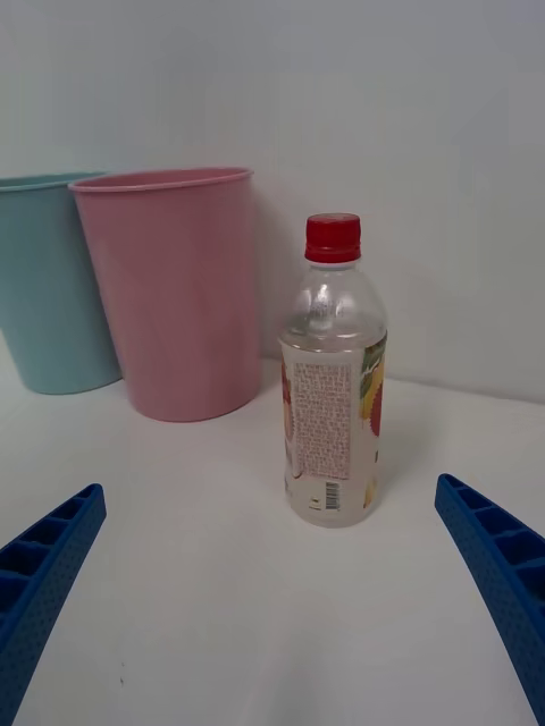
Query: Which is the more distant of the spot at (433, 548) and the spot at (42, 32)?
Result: The spot at (42, 32)
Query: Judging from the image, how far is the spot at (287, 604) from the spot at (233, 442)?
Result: About 166 millimetres
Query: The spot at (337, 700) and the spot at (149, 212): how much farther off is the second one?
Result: About 130 millimetres
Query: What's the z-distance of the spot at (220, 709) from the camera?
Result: About 217 millimetres
